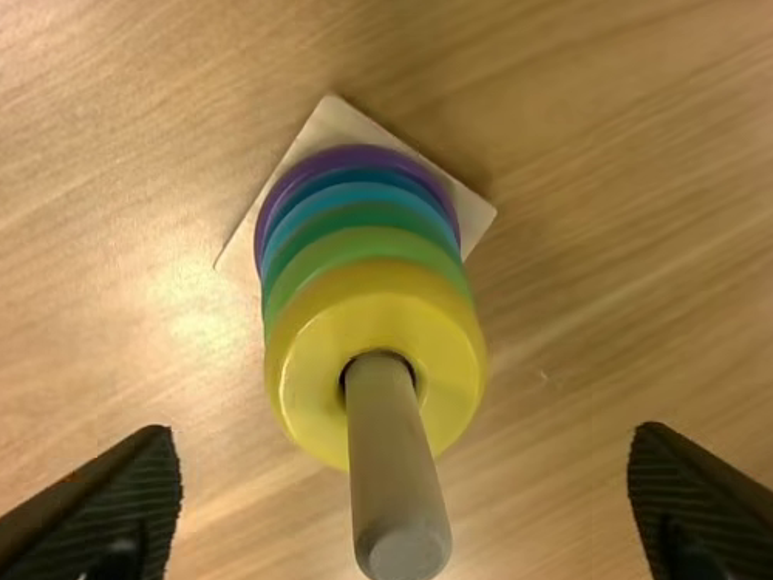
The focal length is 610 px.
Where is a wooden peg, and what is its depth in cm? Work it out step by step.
Location: (395, 483)
Edge pixels: (350, 473), (435, 467)
Span in the image = √((435 - 350)² + (473 - 467)²) = 85 px
Real span ≈ 1.4 cm
Distance = focal length · real span / span in the image = 610 · 1.4 / 85 = 10.0 cm
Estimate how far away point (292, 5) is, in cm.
23.2
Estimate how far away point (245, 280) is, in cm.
24.2
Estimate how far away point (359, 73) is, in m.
0.242
